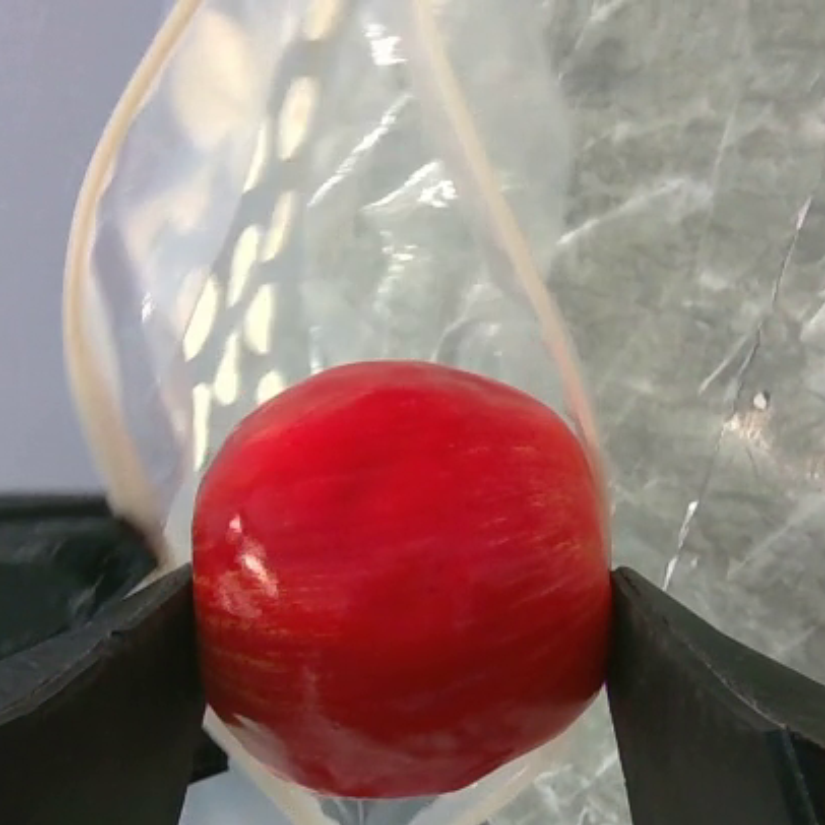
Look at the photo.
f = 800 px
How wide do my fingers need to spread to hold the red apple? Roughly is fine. 7 cm
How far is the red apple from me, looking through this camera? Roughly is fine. 11 cm
